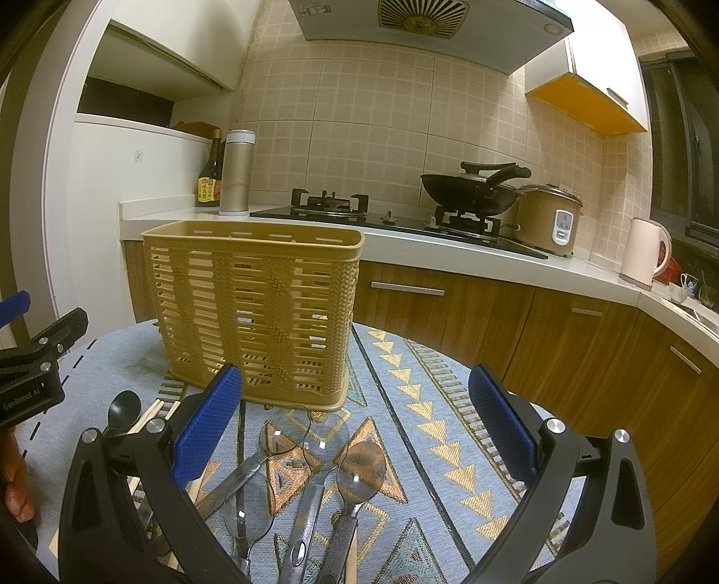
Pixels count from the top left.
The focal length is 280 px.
### What distance is the wok at (x=472, y=187) from the camera at?
A) 644 mm B) 1009 mm C) 411 mm D) 262 mm
A

### How far would I have to move to get from the patterned blue cloth at (x=427, y=431) to the rice cooker at (x=548, y=220) in a straight line?
A) 6487 mm B) 912 mm C) 1754 mm D) 3373 mm
B

### Can you see whether the patterned blue cloth at (x=427, y=431) or the rice cooker at (x=548, y=220) is farther from the camera?
A) the patterned blue cloth B) the rice cooker
B

### the camera and the point at (x=588, y=297) less than 300 mm apart?
A) Yes B) No
B

### Say which is nearer to the lens: the point at (x=290, y=131) or the point at (x=184, y=378).
A) the point at (x=290, y=131) B) the point at (x=184, y=378)
B

### Which has more distance from the camera: the point at (x=131, y=235) or the point at (x=281, y=385)?
A) the point at (x=131, y=235) B) the point at (x=281, y=385)
A

### Measure the straight-line distance from the point at (x=281, y=385) to the wok at (x=472, y=187).
A) 1365 mm B) 5787 mm C) 2811 mm D) 663 mm
D

